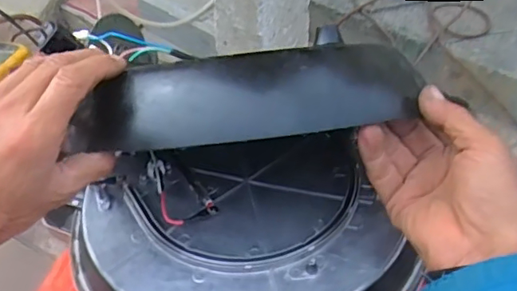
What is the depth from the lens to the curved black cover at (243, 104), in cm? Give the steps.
Opposite edges: (70, 120), (422, 78)
Physical span across the view ≈ 23.4 cm
Span in the image = sqrt((422 - 70)^2 + (120 - 78)^2) = 354 px
Focal length ≈ 550 px
Distance = focal length * physical span / span in the image = 550 * 23.4 / 354 = 36.4 cm
